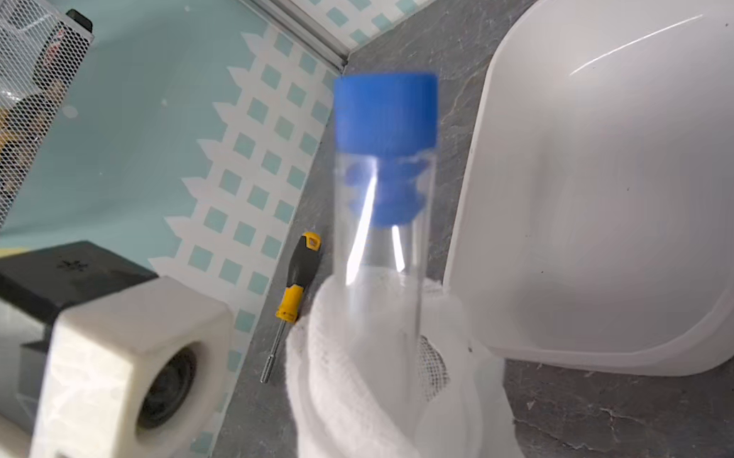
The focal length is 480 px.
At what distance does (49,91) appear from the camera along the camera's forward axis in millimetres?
497

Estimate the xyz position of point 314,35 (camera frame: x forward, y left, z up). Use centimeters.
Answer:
(82.7, 9.0, 30.0)

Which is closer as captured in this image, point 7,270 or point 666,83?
point 7,270

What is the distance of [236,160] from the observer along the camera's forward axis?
0.76m

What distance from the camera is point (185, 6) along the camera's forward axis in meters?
0.73

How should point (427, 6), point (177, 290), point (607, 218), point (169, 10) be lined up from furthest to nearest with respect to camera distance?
point (169, 10) → point (427, 6) → point (607, 218) → point (177, 290)

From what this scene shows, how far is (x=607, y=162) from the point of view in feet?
1.10

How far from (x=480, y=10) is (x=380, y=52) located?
199 mm

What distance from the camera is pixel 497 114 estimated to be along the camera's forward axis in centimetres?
36.2

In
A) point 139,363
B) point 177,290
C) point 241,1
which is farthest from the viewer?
point 241,1

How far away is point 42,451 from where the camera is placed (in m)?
0.09

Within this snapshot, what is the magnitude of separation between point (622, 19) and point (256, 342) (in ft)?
1.75

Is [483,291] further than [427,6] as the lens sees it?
No

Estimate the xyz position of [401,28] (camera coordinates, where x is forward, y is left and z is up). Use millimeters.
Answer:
(686, -47, 257)

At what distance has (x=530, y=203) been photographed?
361 millimetres

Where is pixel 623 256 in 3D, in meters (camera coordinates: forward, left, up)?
(0.296, -0.158, -0.017)

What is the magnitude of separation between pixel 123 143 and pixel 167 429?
25.44 inches

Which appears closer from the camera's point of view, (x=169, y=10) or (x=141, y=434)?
(x=141, y=434)

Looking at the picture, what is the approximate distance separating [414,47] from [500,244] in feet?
1.20

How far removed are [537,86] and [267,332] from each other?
1.433 ft

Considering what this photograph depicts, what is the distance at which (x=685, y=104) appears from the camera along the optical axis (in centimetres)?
30.8

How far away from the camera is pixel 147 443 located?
0.10 metres

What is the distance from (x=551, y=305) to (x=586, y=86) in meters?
0.16
